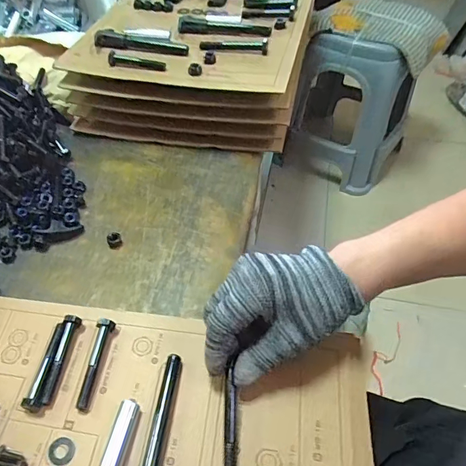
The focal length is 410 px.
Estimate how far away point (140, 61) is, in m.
0.515
